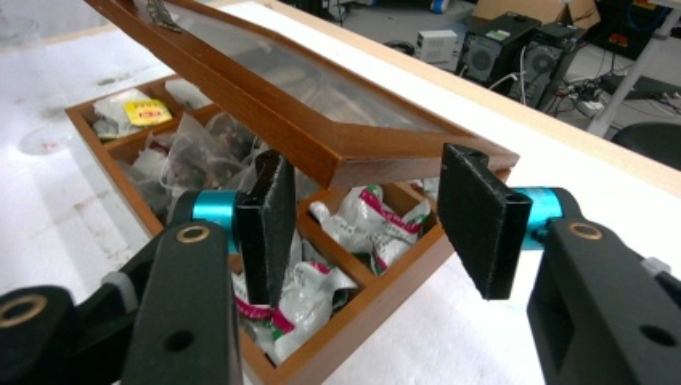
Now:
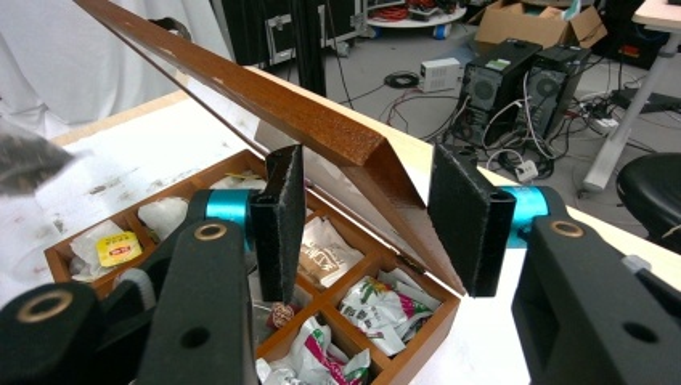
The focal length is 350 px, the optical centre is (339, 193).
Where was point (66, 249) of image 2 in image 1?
[89, 111]
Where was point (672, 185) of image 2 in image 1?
[661, 149]
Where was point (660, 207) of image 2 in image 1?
hidden
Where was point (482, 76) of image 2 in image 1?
[481, 45]
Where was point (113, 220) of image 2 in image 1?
[138, 89]
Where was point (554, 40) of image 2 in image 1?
[552, 18]
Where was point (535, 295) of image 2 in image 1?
on the gripper
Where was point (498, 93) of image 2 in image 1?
[495, 65]
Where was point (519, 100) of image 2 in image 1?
[515, 73]
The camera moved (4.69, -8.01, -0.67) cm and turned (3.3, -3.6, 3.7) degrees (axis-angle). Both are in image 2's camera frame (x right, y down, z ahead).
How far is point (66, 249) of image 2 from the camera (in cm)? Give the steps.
In image 1: (89, 111)
Lens distortion: small
Corrected for the turn = (89, 111) rotated by (-3.3, 3.6, -3.7) degrees = (119, 150)
Disparity in y = 150 - 249 = -99 px
Pixels from centre = 150 - 193 = -43 px
Depth = (focal length * move down - pixels from centre * move ahead) / disparity = (350 * (-8.01) - (-43) * (-0.67)) / (-99) = (-2803.5 - 28.81) / (-99) = -2832.31 / (-99) = 28.6 cm
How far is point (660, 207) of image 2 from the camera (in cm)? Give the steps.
In image 1: hidden, so can't triangulate
Depth by eye ≈ 64.7 cm
